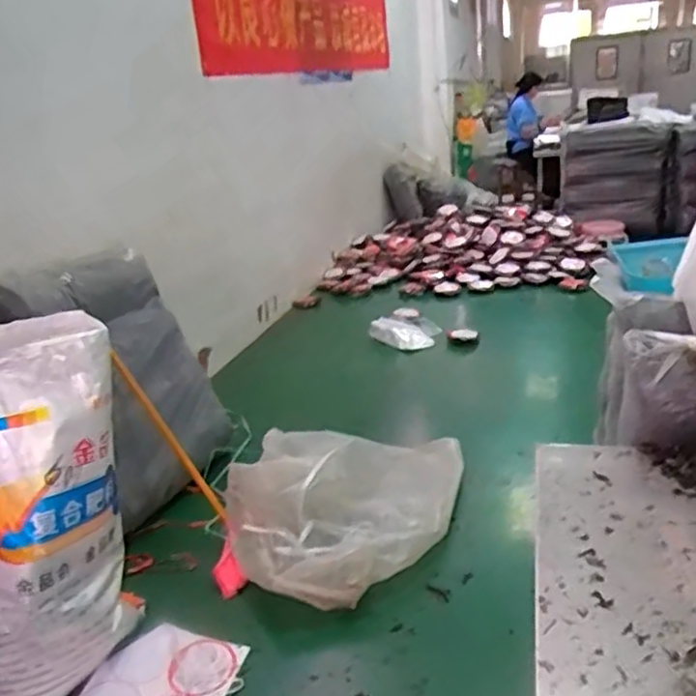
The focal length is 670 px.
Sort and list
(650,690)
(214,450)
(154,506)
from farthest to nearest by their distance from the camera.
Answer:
1. (214,450)
2. (154,506)
3. (650,690)

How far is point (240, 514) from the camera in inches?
75.56

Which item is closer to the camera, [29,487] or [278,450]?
[29,487]

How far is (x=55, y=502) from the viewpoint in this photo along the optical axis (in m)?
1.403

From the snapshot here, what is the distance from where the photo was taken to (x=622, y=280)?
1.395 meters

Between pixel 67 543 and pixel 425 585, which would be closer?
pixel 67 543

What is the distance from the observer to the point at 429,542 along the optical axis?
176.6cm

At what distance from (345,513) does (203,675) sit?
53.0cm

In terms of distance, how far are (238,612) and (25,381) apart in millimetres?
795

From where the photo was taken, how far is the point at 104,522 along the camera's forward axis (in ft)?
5.047

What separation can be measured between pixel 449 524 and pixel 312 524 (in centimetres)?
39.0

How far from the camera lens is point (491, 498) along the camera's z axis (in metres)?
2.038

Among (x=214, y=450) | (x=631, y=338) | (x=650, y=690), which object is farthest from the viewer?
(x=214, y=450)

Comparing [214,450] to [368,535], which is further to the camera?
[214,450]

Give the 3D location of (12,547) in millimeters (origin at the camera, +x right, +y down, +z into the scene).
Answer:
(-675, 401, 1341)

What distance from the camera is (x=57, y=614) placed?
4.633 ft

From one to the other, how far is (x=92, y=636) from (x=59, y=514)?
1.046 feet

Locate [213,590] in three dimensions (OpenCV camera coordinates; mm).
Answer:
(-362, 650, 1790)

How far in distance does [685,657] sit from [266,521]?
1298mm

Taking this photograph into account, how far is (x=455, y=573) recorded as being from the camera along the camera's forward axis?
5.578 feet

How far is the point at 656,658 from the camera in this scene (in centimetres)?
68.5

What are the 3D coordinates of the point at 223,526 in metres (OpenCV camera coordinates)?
(-0.363, 0.521, 1.948)

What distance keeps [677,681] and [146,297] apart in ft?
6.384
